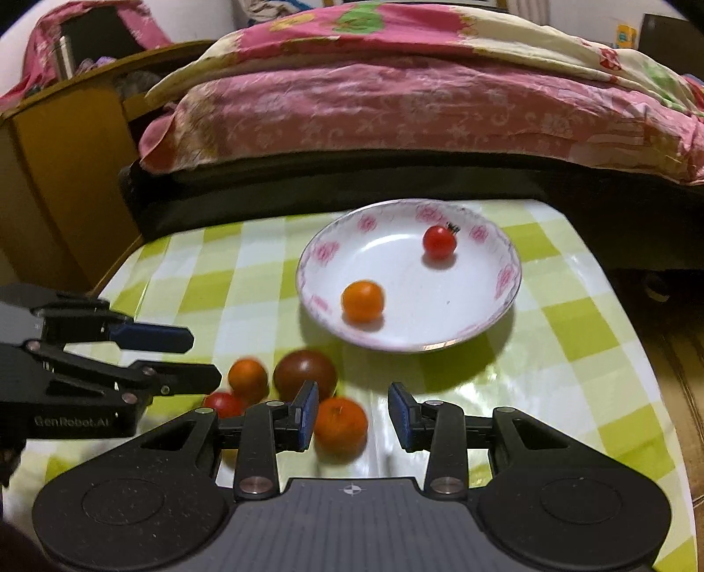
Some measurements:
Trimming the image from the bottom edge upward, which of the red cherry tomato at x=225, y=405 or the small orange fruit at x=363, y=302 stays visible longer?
the small orange fruit

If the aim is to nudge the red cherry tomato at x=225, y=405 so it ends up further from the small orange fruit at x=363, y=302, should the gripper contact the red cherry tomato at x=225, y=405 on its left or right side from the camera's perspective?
right

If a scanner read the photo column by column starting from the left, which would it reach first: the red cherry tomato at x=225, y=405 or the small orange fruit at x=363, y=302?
the red cherry tomato

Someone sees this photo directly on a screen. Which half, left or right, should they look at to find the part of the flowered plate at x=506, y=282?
right

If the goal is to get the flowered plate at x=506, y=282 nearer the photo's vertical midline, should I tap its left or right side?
right

